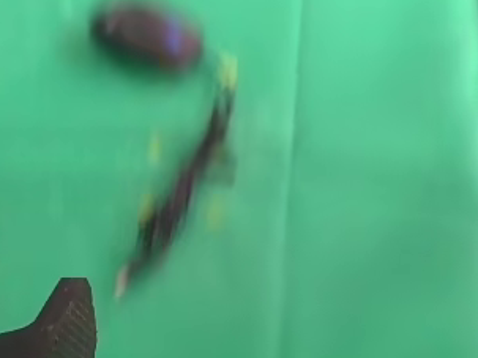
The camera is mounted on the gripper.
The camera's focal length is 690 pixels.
Operator: Jaw opening for the mouse? Reply in plain English.
Robot: It's about 53 mm across.
Operator: How long is the mouse in reality? Reply in plain English.
Robot: Best guess, 100 mm.
